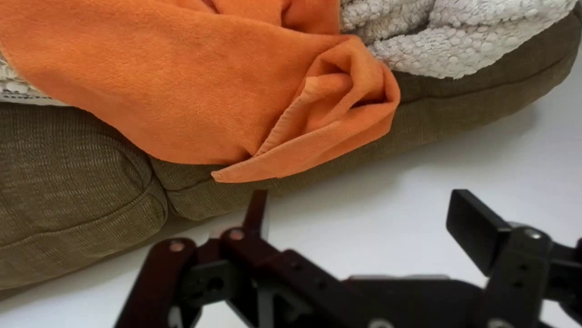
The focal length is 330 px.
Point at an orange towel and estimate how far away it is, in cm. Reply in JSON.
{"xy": [231, 82], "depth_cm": 36.7}
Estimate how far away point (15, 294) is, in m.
0.582
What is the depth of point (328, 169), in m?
0.549
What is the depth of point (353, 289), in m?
0.081
